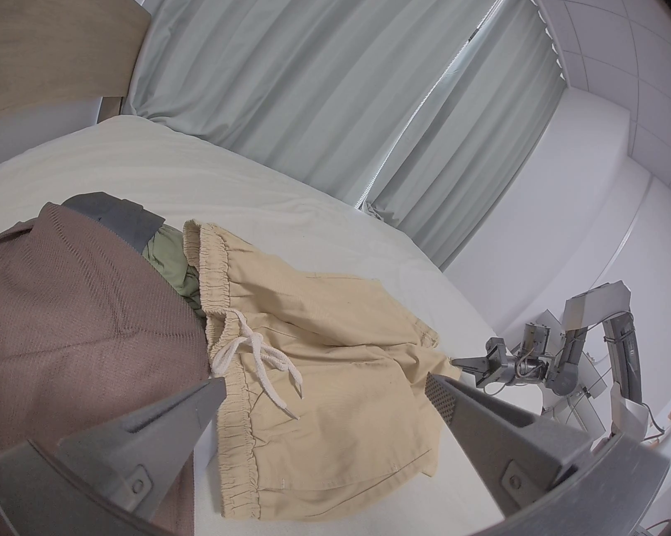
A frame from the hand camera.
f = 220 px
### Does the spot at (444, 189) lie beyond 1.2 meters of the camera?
Yes.

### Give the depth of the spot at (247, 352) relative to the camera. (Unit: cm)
19.0

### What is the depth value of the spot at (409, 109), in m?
1.076

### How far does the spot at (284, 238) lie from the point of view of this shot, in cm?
48.7

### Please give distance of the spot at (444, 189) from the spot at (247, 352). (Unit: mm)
1818

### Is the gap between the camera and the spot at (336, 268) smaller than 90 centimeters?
Yes.

